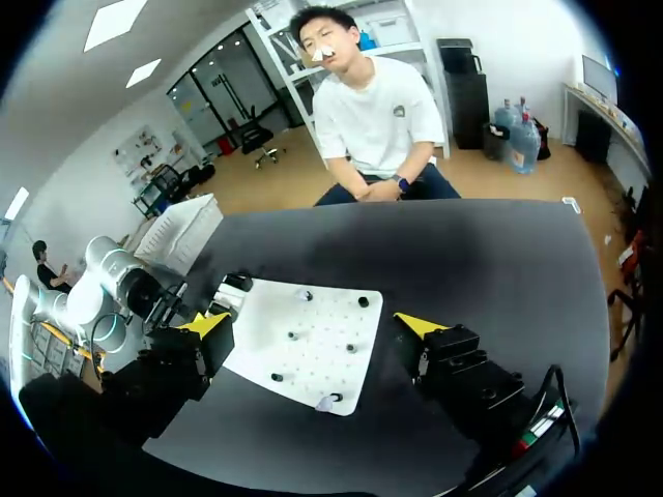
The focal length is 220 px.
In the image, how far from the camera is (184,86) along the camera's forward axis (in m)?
3.009

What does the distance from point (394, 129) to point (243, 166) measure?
10.195ft

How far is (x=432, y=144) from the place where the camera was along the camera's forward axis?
659mm

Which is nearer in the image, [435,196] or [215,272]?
[215,272]

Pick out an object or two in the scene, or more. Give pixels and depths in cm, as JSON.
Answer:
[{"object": "board", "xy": [311, 346], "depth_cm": 25.1}]

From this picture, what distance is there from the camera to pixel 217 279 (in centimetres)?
42.3

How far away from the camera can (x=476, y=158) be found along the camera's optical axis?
1474 mm

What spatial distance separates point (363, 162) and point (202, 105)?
4.397 meters

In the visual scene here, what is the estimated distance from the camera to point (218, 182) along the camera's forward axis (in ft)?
10.862

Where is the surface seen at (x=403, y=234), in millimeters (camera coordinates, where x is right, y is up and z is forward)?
(129, 11, 320)

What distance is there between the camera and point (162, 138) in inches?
129.54

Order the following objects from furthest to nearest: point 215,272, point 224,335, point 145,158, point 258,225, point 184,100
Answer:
point 184,100 → point 145,158 → point 258,225 → point 215,272 → point 224,335

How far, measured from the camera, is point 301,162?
252.0cm

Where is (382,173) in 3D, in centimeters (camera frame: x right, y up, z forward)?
(25.9, 27.9, 84.5)

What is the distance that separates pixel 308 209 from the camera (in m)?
0.461

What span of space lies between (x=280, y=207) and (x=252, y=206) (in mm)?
418

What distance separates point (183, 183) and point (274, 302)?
12.324ft

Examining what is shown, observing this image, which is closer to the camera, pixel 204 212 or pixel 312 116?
pixel 204 212
